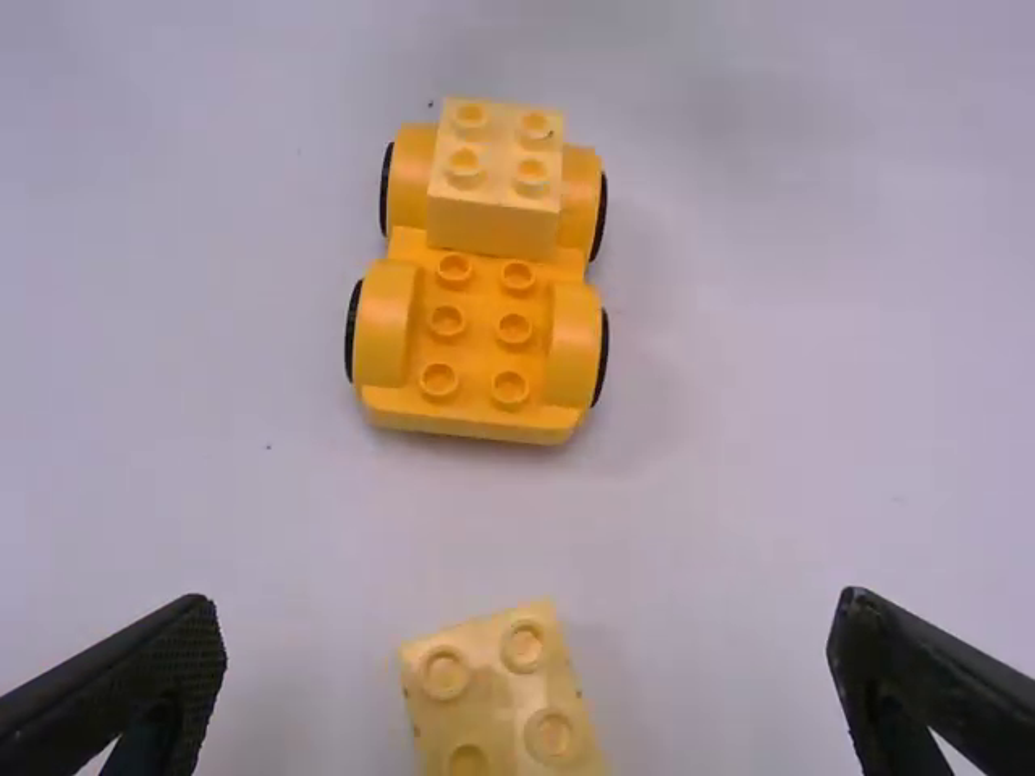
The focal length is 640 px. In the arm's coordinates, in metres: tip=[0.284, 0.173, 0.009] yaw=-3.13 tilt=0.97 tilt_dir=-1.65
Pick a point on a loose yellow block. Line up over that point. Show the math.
Loose yellow block: at (498, 697)
Going straight down, the gripper lands at: (503, 653)
Offset right in the picture ≈ -0.001 m
Offset up in the picture ≈ -0.007 m
Picture right, in the arm's axes = (cos(yaw), sin(yaw)) = (cos(-3.13), sin(-3.13)) = (-1.000, -0.012)
Picture up, in the arm's axes = (-sin(yaw), cos(yaw)) = (0.012, -1.000)
Move = offset right × picture right + offset up × picture up = -0.001 × (-1.000, -0.012) + (-0.007) × (0.012, -1.000) = (0.001, 0.007) m
Goal = tip + move = (0.284, 0.173) + (0.001, 0.007) = (0.285, 0.180) m
Length of the move = √(0.001² + 0.007²) = 0.007 m
Lined up before the move (within 0.02 m)? 0.007 < 0.02, so yes
